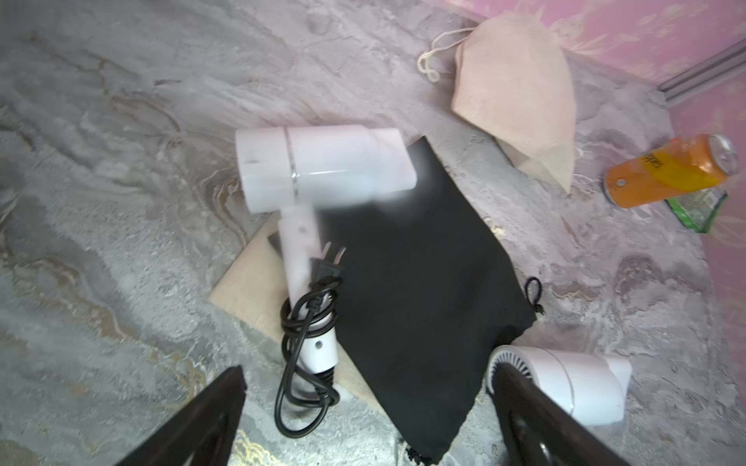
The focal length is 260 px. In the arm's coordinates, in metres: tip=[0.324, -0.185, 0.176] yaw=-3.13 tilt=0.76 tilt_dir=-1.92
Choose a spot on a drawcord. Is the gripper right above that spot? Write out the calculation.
Drawcord: at (423, 62)
Where the gripper would land: (320, 332)
Offset right in the image ≈ 0.134 m
Offset up in the image ≈ 0.319 m
Image right, in the arm's axes = (cos(yaw), sin(yaw)) = (cos(-3.13), sin(-3.13)) = (-1.000, -0.012)
Image up, in the arm's axes = (-sin(yaw), cos(yaw)) = (0.012, -1.000)
Move = offset right * image right + offset up * image up = 0.134 * (-1.000, -0.012) + 0.319 * (0.012, -1.000) = (-0.130, -0.321) m
Goal = tip + move = (0.324, -0.185) + (-0.130, -0.321) = (0.194, -0.506) m
Distance to move = sqrt((-0.130)^2 + (-0.321)^2) = 0.346 m
Lined up (within 0.02 m)? 0.346 >= 0.02, so no
